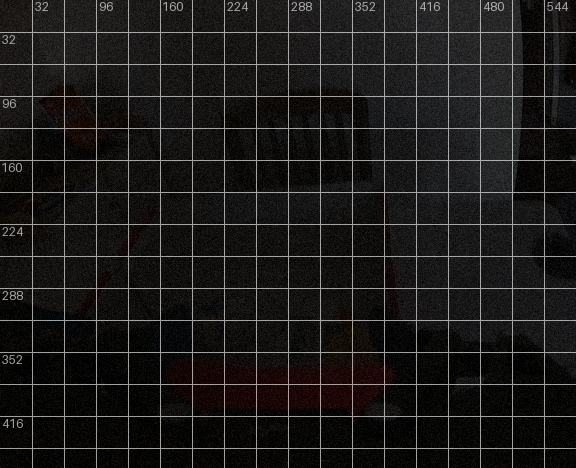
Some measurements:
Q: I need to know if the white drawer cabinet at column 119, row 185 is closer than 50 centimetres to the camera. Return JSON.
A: {"result": false}
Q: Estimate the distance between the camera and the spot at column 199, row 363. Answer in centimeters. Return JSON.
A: {"result_cm": 21.3}
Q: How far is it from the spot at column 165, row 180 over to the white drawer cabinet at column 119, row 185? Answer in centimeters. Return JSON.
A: {"result_cm": 27.2}
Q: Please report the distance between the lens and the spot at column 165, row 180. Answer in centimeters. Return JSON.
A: {"result_cm": 119.1}
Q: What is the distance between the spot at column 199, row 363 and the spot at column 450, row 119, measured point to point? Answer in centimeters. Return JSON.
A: {"result_cm": 107.9}
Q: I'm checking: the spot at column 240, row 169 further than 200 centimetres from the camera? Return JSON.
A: {"result": false}
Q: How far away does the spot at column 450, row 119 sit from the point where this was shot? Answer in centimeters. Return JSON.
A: {"result_cm": 100.4}
